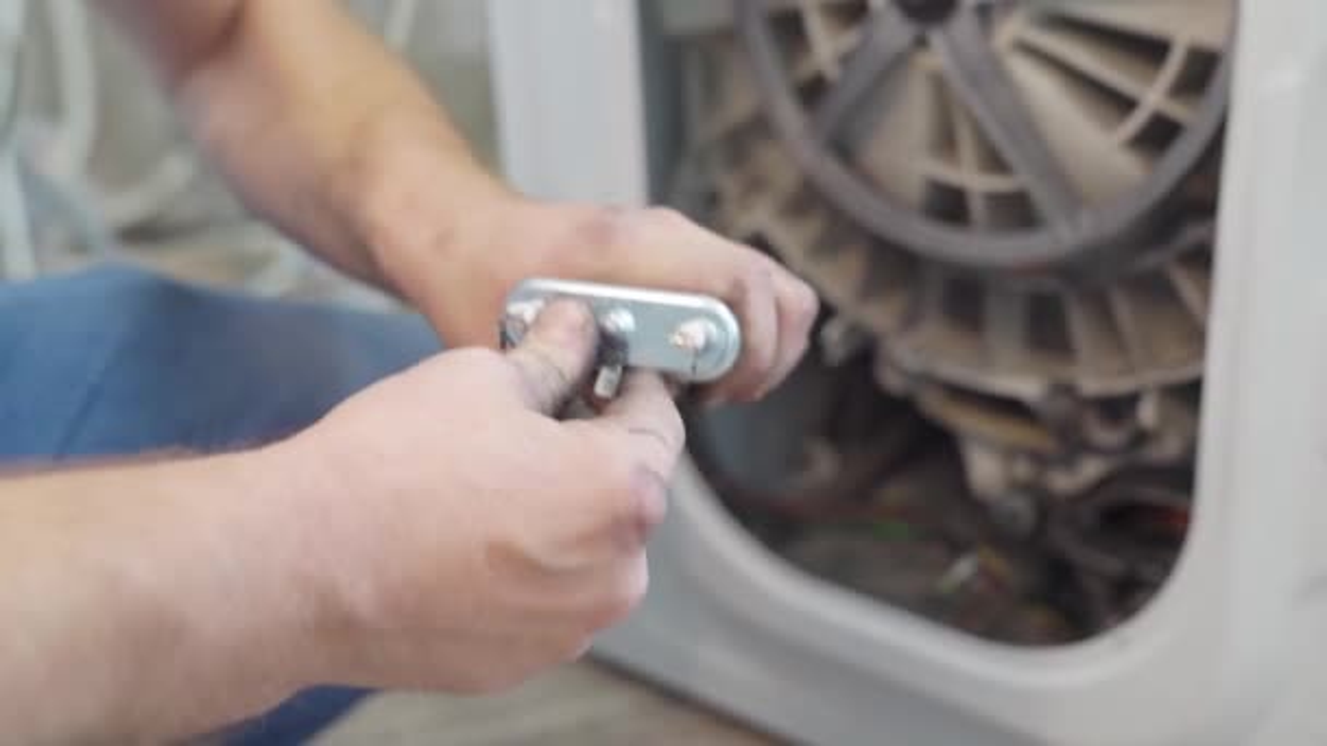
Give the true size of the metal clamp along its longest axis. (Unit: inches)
3.1
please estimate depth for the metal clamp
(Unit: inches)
26.7
